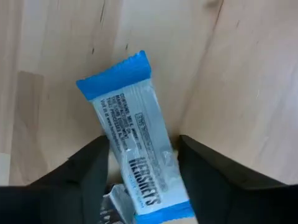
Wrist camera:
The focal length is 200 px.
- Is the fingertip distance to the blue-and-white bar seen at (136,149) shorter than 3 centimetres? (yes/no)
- yes
